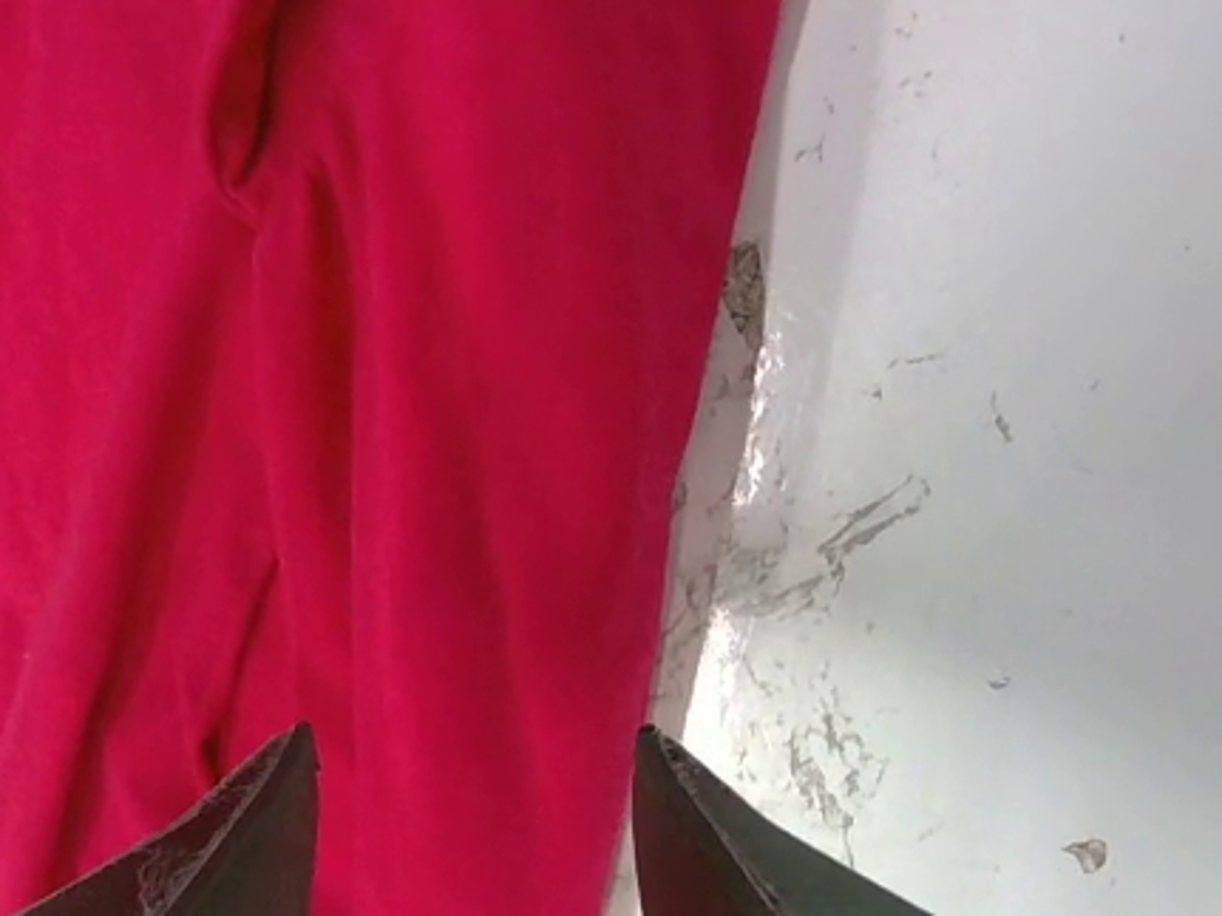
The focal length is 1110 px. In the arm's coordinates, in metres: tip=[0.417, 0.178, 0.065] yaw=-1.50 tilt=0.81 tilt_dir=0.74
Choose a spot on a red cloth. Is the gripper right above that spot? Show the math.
Red cloth: pixel (333, 228)
Spot straight below the gripper: (585, 693)
Gap right in the image ≈ -0.047 m
Gap up in the image ≈ 0.072 m
Image right, in the arm's axes = (cos(yaw), sin(yaw)) = (cos(-1.50), sin(-1.50)) = (0.071, -0.997)
Image up, in the arm's axes = (-sin(yaw), cos(yaw)) = (0.997, 0.071)
Move = gap right · image right + gap up · image up = -0.047 · (0.071, -0.997) + 0.072 · (0.997, 0.071) = (0.068, 0.052) m
New position = tip + move = (0.417, 0.178) + (0.068, 0.052) = (0.485, 0.230) m
Distance to move = √(0.068² + 0.052²) = 0.086 m
Lined up (within 0.02 m)? 0.086 ≥ 0.02, so no
